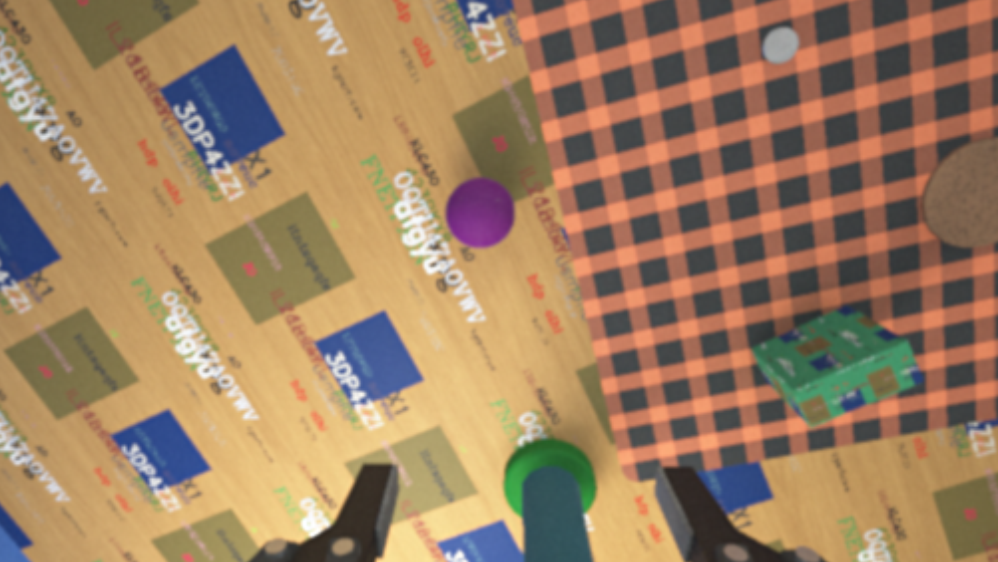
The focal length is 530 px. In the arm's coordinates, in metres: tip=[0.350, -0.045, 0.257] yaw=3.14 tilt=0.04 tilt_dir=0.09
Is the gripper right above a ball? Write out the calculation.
Ball: pixel (481, 212)
Where the gripper would land: (514, 231)
Offset right in the image: about -0.025 m
Offset up in the image: about 0.027 m
Image right, in the arm's axes = (cos(yaw), sin(yaw)) = (cos(3.14), sin(3.14)) = (-1.000, 0.002)
Image up, in the arm's axes = (-sin(yaw), cos(yaw)) = (-0.002, -1.000)
Move = offset right * image right + offset up * image up = -0.025 * (-1.000, 0.002) + 0.027 * (-0.002, -1.000) = (0.025, -0.027) m
Goal = tip + move = (0.350, -0.045) + (0.025, -0.027) = (0.375, -0.072) m
Distance to move = sqrt(0.025^2 + (-0.027)^2) = 0.037 m
Lined up (within 0.02 m)? 0.037 >= 0.02, so no
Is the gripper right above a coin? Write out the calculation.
Coin: pixel (779, 44)
Where the gripper would land: (514, 231)
Offset right in the image: about 0.199 m
Offset up in the image: about 0.143 m
Image right, in the arm's axes = (cos(yaw), sin(yaw)) = (cos(3.14), sin(3.14)) = (-1.000, 0.002)
Image up, in the arm's axes = (-sin(yaw), cos(yaw)) = (-0.002, -1.000)
Move = offset right * image right + offset up * image up = 0.199 * (-1.000, 0.002) + 0.143 * (-0.002, -1.000) = (-0.199, -0.143) m
Goal = tip + move = (0.350, -0.045) + (-0.199, -0.143) = (0.151, -0.188) m
Distance to move = sqrt((-0.199)^2 + (-0.143)^2) = 0.245 m
Lined up (within 0.02 m)? 0.245 >= 0.02, so no
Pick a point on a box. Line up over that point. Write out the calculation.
Box: pixel (837, 365)
Where the gripper would land: (514, 231)
Offset right in the image: about 0.243 m
Offset up in the image: about -0.089 m
Image right, in the arm's axes = (cos(yaw), sin(yaw)) = (cos(3.14), sin(3.14)) = (-1.000, 0.002)
Image up, in the arm's axes = (-sin(yaw), cos(yaw)) = (-0.002, -1.000)
Move = offset right * image right + offset up * image up = 0.243 * (-1.000, 0.002) + (-0.089) * (-0.002, -1.000) = (-0.243, 0.089) m
Goal = tip + move = (0.350, -0.045) + (-0.243, 0.089) = (0.107, 0.044) m
Distance to move = sqrt((-0.243)^2 + 0.089^2) = 0.259 m
Lined up to begin with (within 0.02 m)? 0.259 >= 0.02, so no
